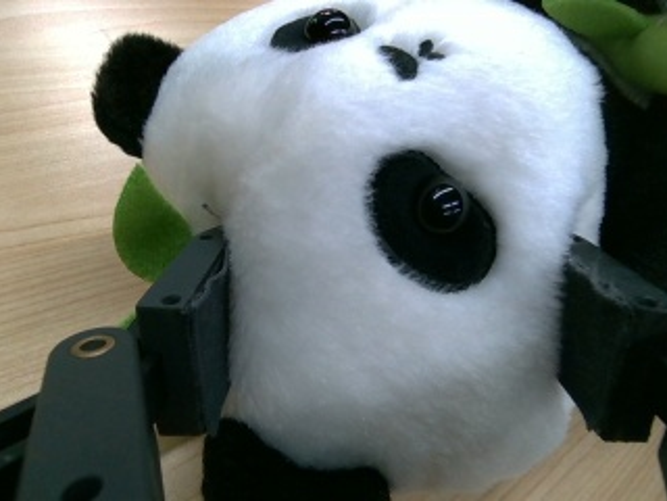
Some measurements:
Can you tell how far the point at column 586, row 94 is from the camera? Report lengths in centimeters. about 7.8 cm
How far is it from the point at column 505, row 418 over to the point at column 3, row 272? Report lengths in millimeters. about 152 mm
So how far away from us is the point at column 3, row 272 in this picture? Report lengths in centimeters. about 14.4 cm
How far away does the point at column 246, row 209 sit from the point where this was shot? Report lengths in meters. about 0.079 m
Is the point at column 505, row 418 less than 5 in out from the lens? yes
